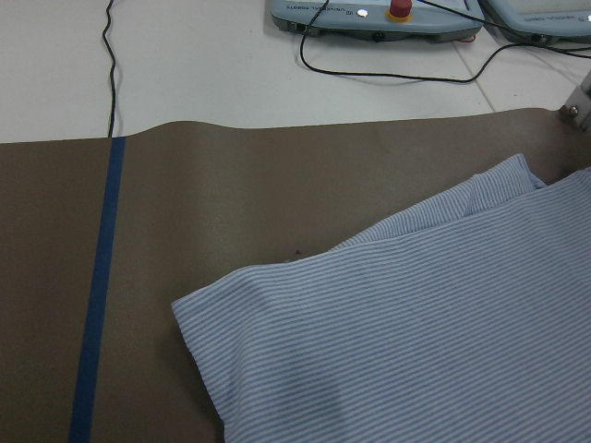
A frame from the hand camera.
(1) Estimate the distance that separates the spot at (60, 218) and the spot at (256, 417).
Options: 45 cm | 18 cm | 11 cm | 28 cm
Solution: 18 cm
(2) Depth estimate for the spot at (256, 417), please.
Options: 21 cm | 10 cm | 31 cm | 15 cm
Solution: 21 cm
(3) does the spot at (562, 17) exceed 30 cm in distance from the camera
Options: No | Yes
Solution: Yes
(4) I want to know how far the spot at (55, 303) is from the camera.
Options: 48 cm | 24 cm
Solution: 24 cm
(5) In this picture, how far from the camera is the spot at (23, 101)?
Options: 50 cm | 99 cm
Solution: 50 cm
(6) How far away from the viewer does the spot at (520, 203) sit?
Options: 18 cm | 30 cm
Solution: 30 cm
